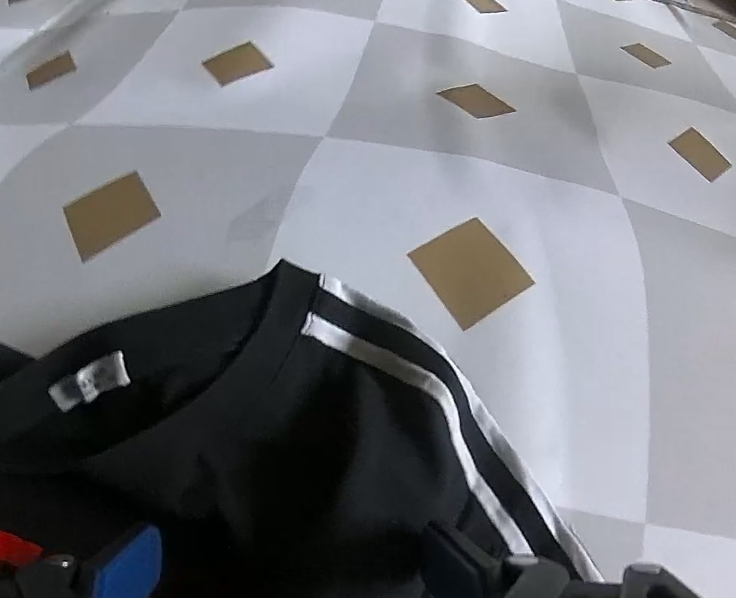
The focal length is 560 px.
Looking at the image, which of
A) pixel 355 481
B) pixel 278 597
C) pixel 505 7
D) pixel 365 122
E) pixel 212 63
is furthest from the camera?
pixel 505 7

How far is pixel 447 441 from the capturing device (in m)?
0.18

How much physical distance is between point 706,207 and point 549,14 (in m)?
0.30

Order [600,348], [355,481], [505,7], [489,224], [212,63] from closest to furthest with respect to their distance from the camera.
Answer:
[355,481]
[600,348]
[489,224]
[212,63]
[505,7]

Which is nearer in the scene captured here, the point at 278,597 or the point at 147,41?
the point at 278,597

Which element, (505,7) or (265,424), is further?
(505,7)

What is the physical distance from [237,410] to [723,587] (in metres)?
0.21

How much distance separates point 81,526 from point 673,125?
46.0 centimetres

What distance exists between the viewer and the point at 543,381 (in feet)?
0.71

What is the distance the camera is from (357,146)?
1.008 feet

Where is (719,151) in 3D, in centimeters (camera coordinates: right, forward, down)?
(27.2, 36.5, -12.5)

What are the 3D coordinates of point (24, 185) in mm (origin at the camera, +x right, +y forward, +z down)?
(-187, 270, -72)

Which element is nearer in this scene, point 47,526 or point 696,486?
point 47,526

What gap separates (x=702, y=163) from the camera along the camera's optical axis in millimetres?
351

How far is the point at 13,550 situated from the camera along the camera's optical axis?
0.494ft

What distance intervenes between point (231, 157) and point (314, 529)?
20.4 cm

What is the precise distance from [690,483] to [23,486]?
0.26 metres

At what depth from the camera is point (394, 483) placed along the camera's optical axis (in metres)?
0.17

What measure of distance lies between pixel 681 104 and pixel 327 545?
0.45m

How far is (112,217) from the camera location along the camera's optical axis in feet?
0.83

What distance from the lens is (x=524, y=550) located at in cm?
17.3

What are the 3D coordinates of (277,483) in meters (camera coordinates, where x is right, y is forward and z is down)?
(-0.028, 0.170, 0.058)

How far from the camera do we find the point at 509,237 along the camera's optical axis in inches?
10.18
